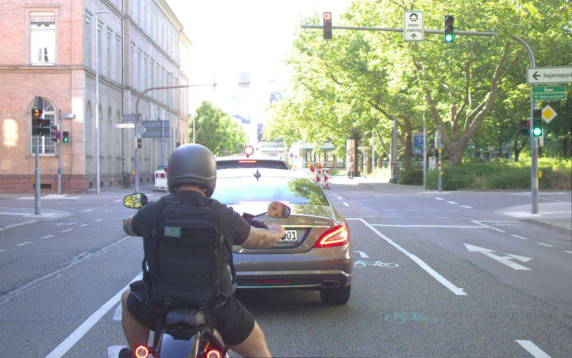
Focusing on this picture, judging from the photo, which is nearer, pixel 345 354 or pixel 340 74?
pixel 345 354

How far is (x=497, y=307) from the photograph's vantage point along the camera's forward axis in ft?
35.4

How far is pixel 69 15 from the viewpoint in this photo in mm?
48330

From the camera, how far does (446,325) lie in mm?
9676

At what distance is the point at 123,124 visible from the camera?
57267mm

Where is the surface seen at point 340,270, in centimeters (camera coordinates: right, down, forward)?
(54, 89, 972)

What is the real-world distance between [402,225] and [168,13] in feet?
177

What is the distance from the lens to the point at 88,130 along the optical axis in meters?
48.3

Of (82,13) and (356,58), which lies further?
(356,58)

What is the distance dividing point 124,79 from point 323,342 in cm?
5039

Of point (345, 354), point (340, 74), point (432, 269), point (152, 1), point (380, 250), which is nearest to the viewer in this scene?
point (345, 354)

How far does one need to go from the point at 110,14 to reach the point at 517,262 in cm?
4091

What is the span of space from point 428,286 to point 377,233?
29.3 ft

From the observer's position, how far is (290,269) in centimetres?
960

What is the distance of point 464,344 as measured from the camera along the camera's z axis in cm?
867

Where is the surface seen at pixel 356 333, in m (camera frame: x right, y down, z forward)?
(0.65, 1.40, 9.14)

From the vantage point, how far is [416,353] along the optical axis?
8172mm

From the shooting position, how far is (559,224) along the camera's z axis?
81.9 feet

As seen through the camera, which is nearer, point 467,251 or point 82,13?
point 467,251

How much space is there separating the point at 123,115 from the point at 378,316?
4874 centimetres

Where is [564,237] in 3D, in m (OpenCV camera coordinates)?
(6.11, 1.35, 22.18)

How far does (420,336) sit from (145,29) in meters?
57.2

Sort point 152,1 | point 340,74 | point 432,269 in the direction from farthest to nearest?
point 340,74 > point 152,1 > point 432,269
